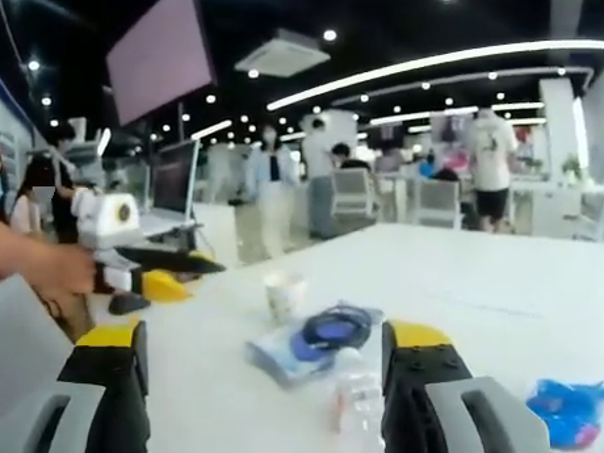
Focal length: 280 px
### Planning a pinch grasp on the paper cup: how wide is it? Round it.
6 centimeters.

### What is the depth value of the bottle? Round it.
20 centimeters.

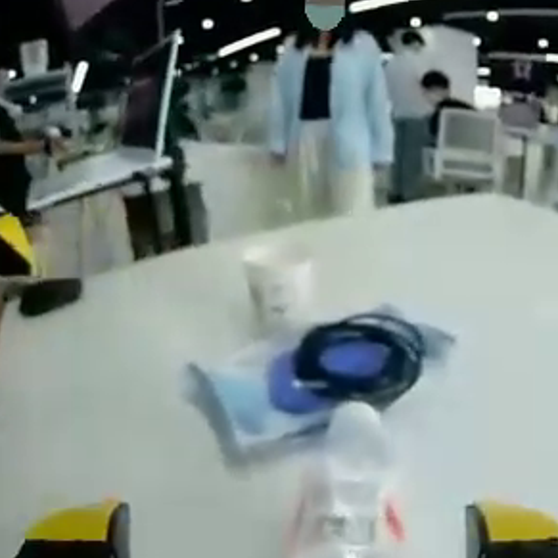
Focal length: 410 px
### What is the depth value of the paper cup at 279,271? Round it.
36 centimeters.

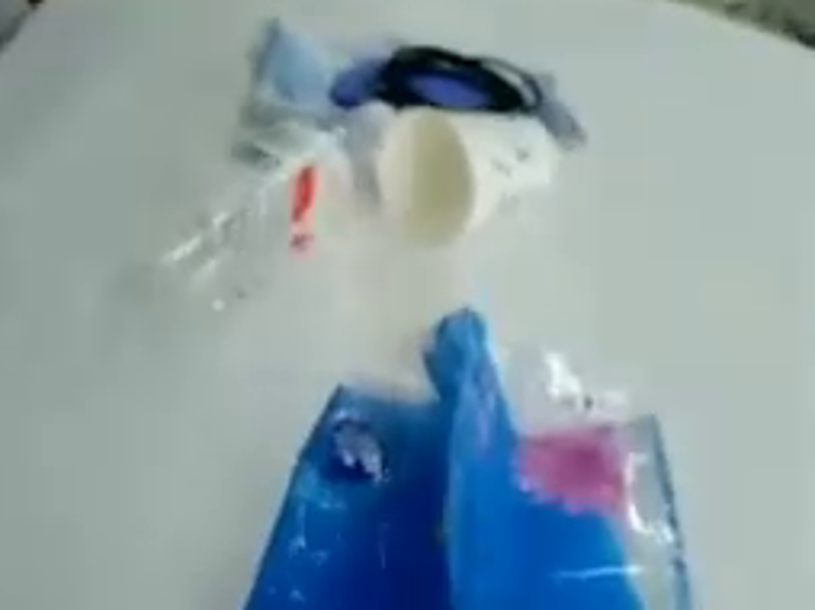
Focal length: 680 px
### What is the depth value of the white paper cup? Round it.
33 centimeters.

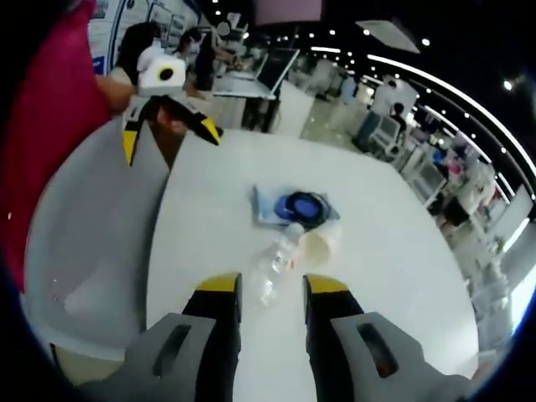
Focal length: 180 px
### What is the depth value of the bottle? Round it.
25 centimeters.

